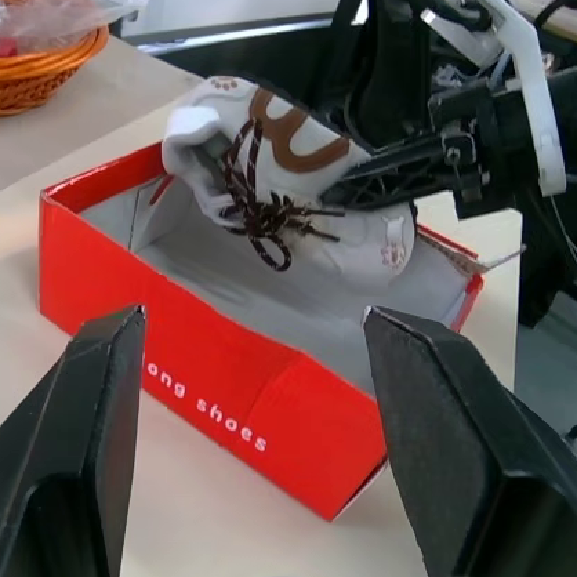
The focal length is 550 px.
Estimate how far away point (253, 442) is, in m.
0.242
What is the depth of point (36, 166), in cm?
40.1
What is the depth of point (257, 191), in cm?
28.8
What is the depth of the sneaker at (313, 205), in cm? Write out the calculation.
Actual size ≈ 14.6 cm
Edge pixels: (182, 102), (399, 273)
Size in pixels = √((399 - 182)² + (273 - 102)²) = 276 px
Depth = focal length × actual size / size in pixels = 550 × 14.6 / 276 = 29.1 cm
